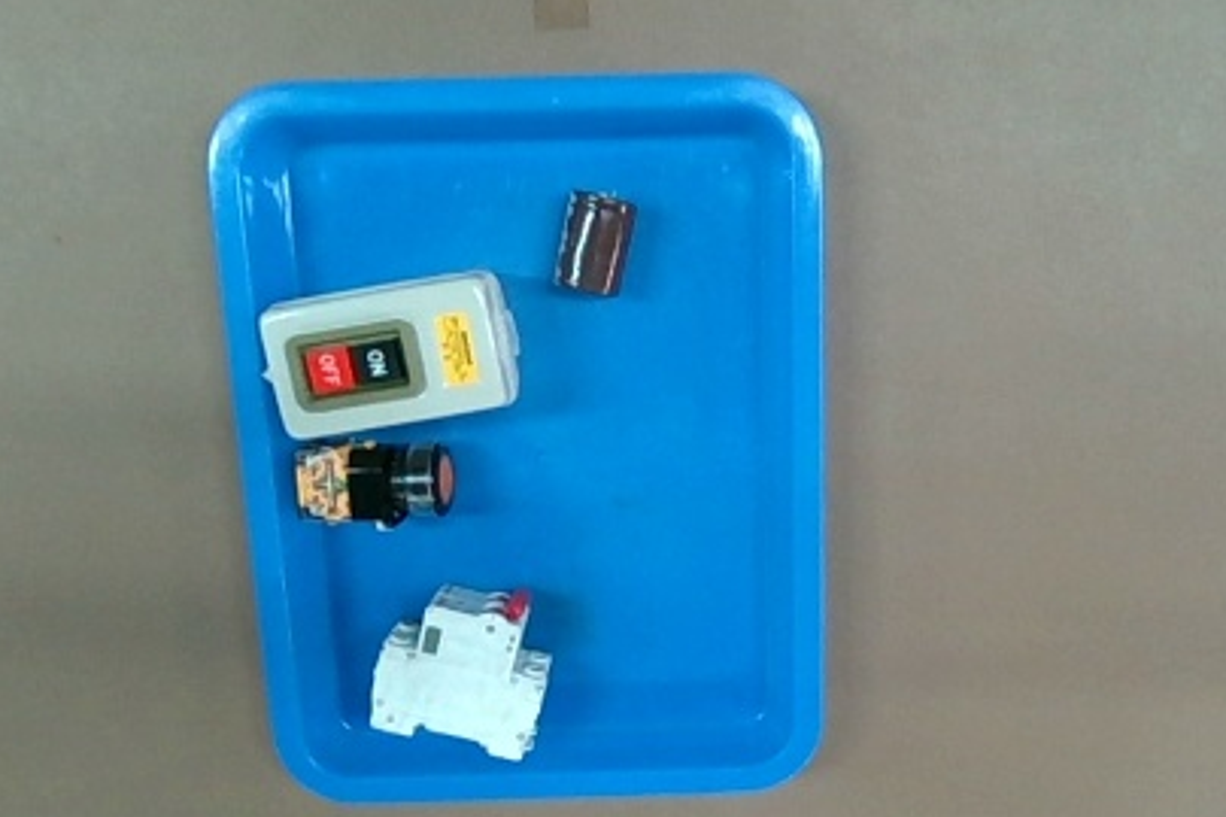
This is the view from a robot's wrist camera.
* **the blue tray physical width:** 0.26m.
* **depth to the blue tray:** 0.57m.
